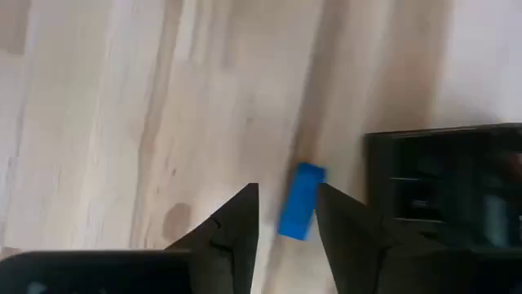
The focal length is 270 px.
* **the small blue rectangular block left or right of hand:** right
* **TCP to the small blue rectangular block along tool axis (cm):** 5.4
